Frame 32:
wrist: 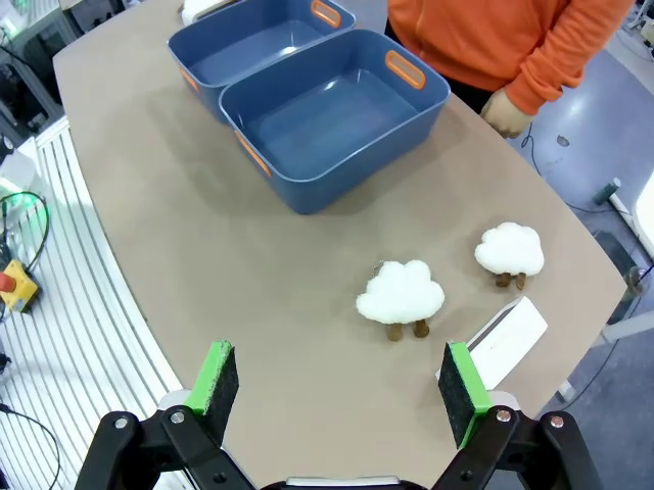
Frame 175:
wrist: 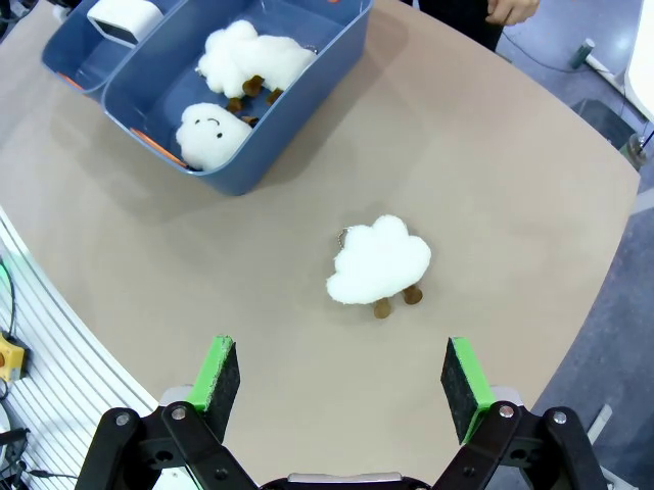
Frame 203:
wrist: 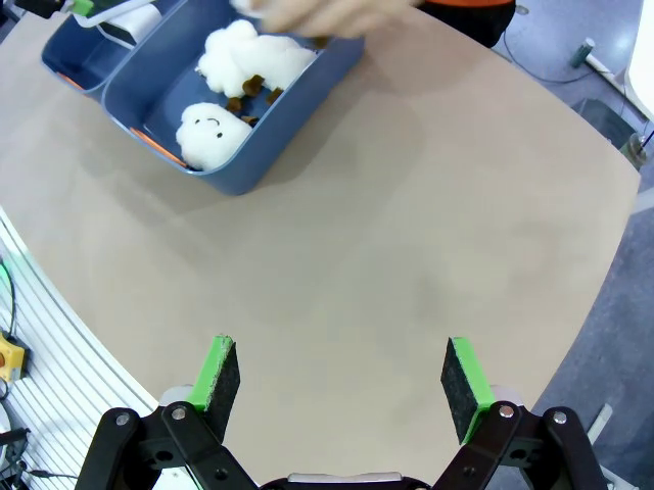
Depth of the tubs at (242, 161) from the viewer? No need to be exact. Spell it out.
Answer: Thirty-three centimetres
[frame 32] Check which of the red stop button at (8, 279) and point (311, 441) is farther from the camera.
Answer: The red stop button at (8, 279)
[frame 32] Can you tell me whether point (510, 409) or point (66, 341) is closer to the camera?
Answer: Point (510, 409)
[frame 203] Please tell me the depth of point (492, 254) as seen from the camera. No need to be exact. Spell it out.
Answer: Thirty-seven centimetres
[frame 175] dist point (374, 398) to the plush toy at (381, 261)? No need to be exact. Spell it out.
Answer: Fourteen centimetres
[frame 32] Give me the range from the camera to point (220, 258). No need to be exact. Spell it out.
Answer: Forty-seven centimetres
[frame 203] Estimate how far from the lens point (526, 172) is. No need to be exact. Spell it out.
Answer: Thirty-eight centimetres
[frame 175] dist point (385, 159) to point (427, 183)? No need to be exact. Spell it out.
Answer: Five centimetres
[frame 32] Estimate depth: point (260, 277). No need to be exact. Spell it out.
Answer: Forty-six centimetres
